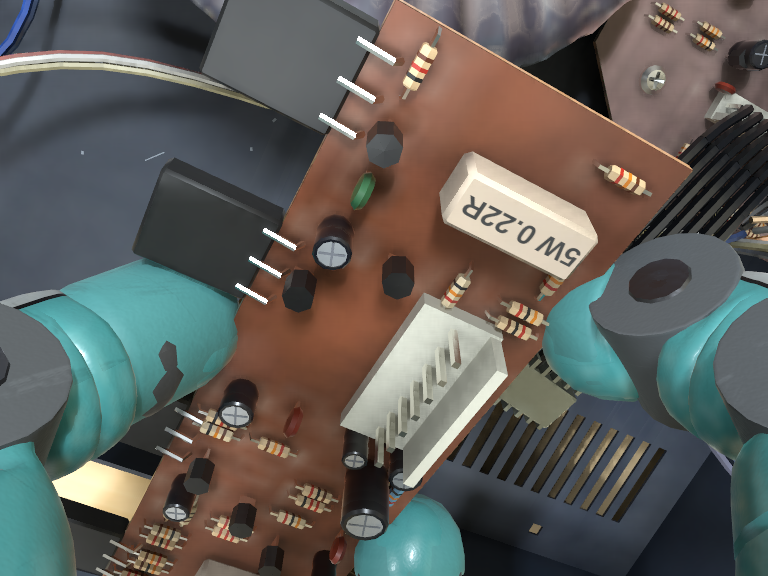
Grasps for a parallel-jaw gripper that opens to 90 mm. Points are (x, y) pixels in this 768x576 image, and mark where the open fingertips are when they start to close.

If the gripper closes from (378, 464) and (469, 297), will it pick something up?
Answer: No

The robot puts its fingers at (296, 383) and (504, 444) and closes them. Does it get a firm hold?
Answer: Yes

